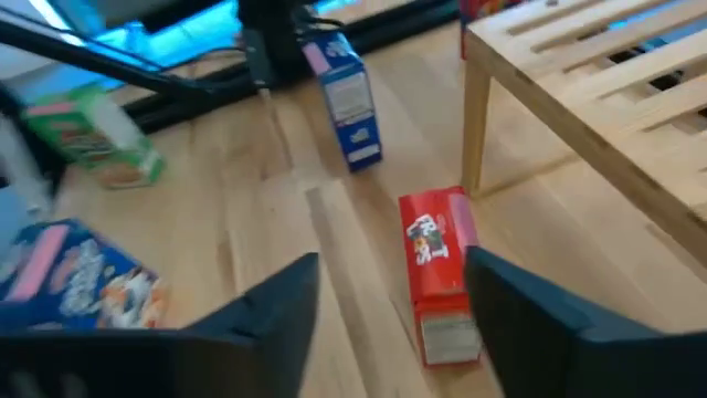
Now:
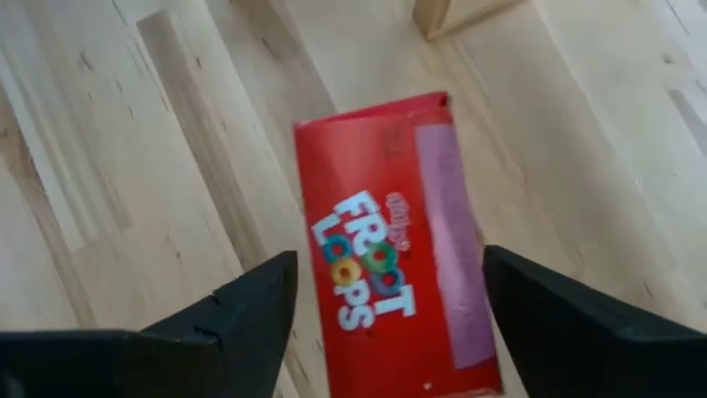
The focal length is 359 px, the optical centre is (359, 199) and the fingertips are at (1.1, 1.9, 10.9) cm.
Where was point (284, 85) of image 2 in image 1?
[382, 223]
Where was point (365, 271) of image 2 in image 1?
[427, 241]
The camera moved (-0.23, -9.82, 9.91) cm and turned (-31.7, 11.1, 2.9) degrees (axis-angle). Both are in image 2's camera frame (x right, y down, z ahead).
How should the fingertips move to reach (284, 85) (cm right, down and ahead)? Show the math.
In image 1: (382, 223)
Lens distortion: small
With the camera's turn undone = (382, 223) rotated by (31.7, -11.1, -2.9) degrees = (304, 8)
Parallax in y = 8 - 85 = -77 px
Pixels from centre = 8 - 199 = -191 px
Depth = (focal length · move down - pixels from centre · move ahead) / parallax = (359 · (-9.82) - (-191) · 9.91) / (-77) = (-3525.38 - (-1892.81)) / (-77) = -1632.57 / (-77) = 21.2 cm
Right of the camera = (x - centre x) · depth / focal length = (284 - 359) · 21.2 / 359 = -4.4 cm
Down from the camera = (y - centre y) · depth / focal length = (85 - 199) · 21.2 / 359 = -6.7 cm
From the fingertips = (right, down, depth) - fingertips = (-4.4, -6.7, 21.2) - (1.1, 1.9, 10.9) = (-5.5, -8.6, 10.3) cm
Is that point where the fingertips would close? no
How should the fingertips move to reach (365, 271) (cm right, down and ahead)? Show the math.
In image 1: (427, 241)
Lens distortion: small
With the camera's turn undone = (427, 241) rotated by (31.7, -11.1, -2.9) degrees = (355, 30)
Parallax in y = 30 - 271 = -241 px
Pixels from centre = 30 - 199 = -169 px
Depth = (focal length · move down - pixels from centre · move ahead) / parallax = (359 · (-9.82) - (-169) · 9.91) / (-241) = (-3525.38 - (-1674.79)) / (-241) = -1850.59 / (-241) = 7.7 cm
Right of the camera = (x - centre x) · depth / focal length = (365 - 359) · 7.7 / 359 = 0.1 cm
Down from the camera = (y - centre y) · depth / focal length = (271 - 199) · 7.7 / 359 = 1.5 cm
From the fingertips = (right, down, depth) - fingertips = (0.1, 1.5, 7.7) - (1.1, 1.9, 10.9) = (-1.0, -0.4, -3.2) cm
Is that point where the fingertips would close? maybe
